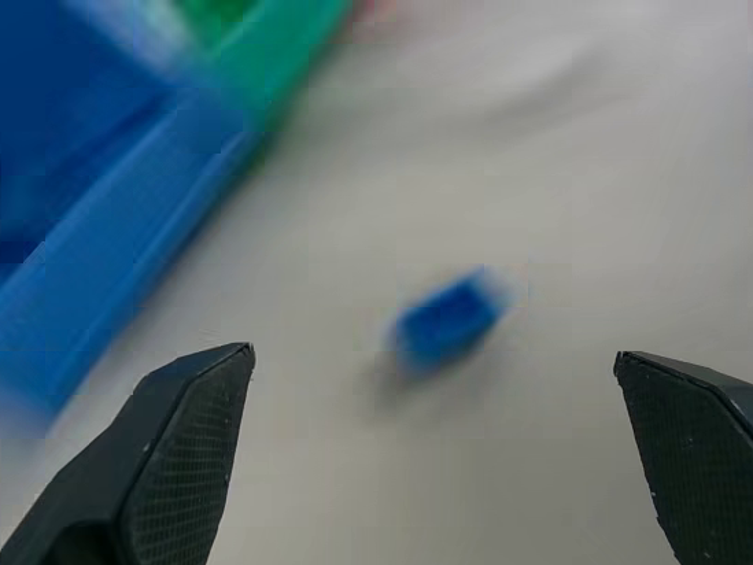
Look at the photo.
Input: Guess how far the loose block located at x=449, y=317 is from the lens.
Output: 16.4 cm
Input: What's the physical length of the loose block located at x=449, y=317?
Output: 3.9 cm
